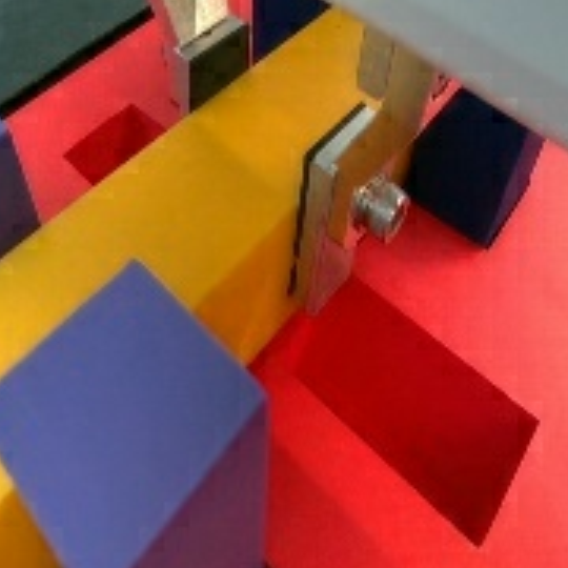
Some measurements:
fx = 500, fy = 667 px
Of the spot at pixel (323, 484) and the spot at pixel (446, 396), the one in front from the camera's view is the spot at pixel (323, 484).
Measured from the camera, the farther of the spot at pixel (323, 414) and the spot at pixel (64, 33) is the spot at pixel (64, 33).
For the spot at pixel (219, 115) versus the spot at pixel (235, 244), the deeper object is the spot at pixel (219, 115).
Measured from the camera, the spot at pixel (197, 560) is 7.2 cm away.
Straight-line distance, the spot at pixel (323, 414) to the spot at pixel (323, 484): 1.5 cm.
